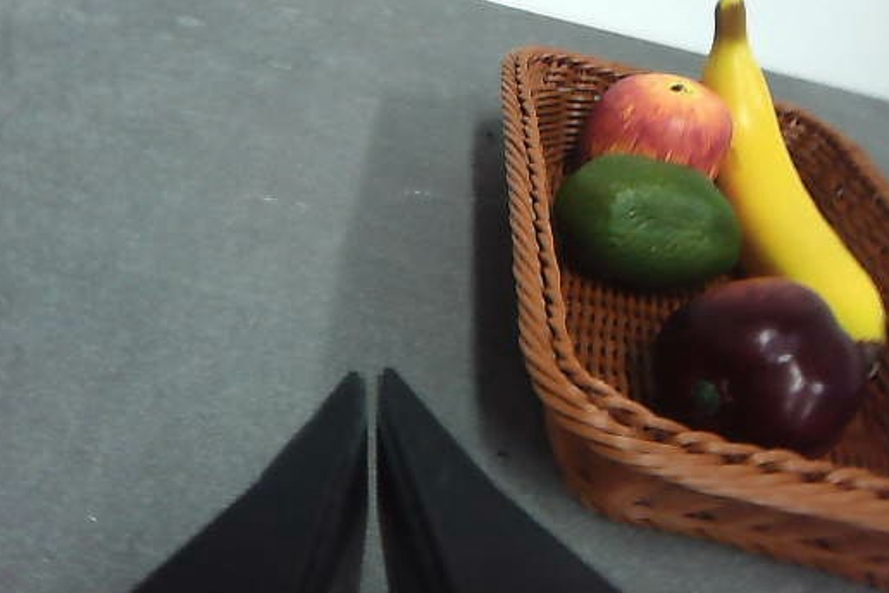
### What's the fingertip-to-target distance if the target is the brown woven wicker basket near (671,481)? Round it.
12cm

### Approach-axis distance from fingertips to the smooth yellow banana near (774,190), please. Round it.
25cm

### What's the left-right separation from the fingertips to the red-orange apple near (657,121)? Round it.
13cm to the right

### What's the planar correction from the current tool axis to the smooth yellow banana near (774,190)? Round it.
19cm to the right, 5cm down

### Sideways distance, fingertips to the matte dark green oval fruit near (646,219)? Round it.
11cm to the right

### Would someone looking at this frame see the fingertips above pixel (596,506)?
yes

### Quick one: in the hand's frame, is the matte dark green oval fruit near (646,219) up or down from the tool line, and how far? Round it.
5cm down

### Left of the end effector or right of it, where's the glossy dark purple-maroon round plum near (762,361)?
right

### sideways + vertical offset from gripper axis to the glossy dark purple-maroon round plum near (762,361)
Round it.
12cm to the right, 6cm down

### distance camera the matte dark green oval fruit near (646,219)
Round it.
32cm

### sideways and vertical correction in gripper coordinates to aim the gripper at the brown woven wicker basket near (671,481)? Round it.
8cm to the right, 7cm down

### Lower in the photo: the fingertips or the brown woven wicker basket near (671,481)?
the brown woven wicker basket near (671,481)

